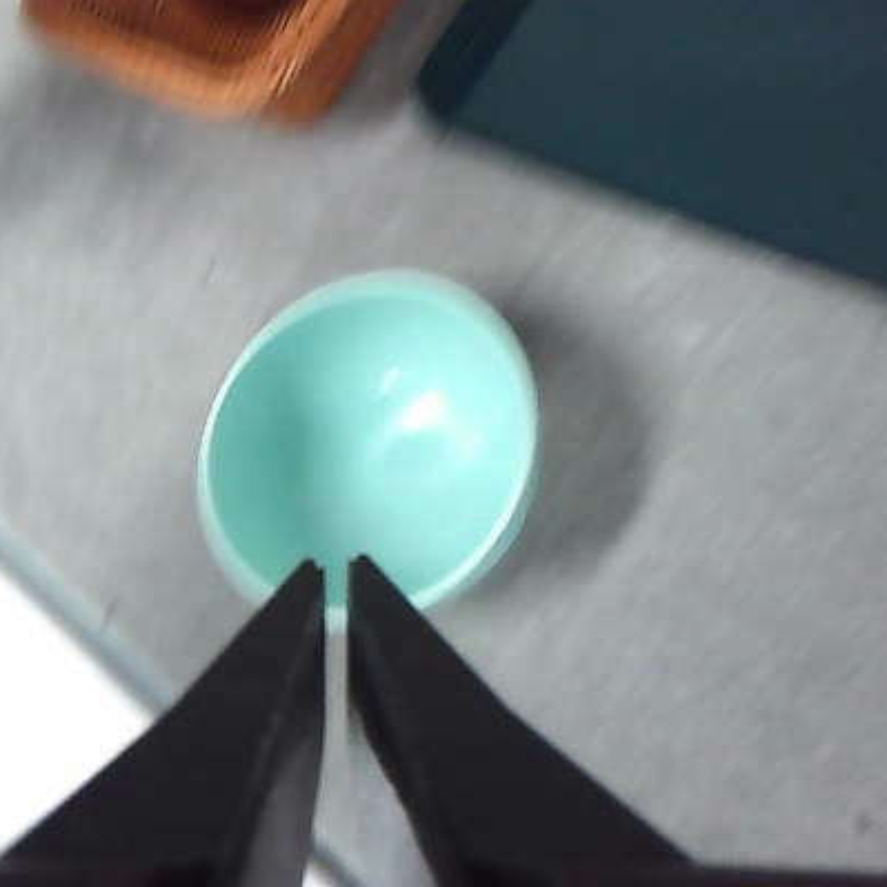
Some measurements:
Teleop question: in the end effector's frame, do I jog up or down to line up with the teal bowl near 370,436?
down
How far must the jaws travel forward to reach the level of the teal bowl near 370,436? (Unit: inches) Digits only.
9.6
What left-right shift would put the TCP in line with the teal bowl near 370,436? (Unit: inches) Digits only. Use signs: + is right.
+0.6
